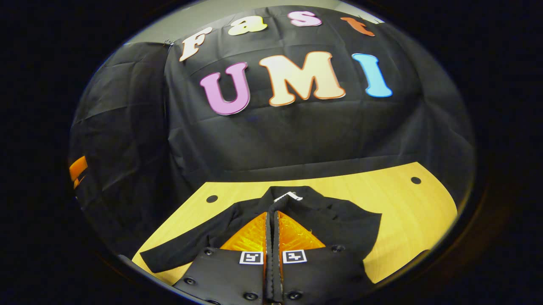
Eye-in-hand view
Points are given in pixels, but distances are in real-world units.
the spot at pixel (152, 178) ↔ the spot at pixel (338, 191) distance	949mm.
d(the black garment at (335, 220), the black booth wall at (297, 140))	473mm.
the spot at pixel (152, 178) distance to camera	613mm.
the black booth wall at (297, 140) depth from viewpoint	659mm.
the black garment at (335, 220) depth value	291mm.
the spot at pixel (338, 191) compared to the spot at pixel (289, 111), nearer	The spot at pixel (338, 191).
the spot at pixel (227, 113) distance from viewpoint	653mm.
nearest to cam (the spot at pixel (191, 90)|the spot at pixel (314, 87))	The spot at pixel (314, 87).
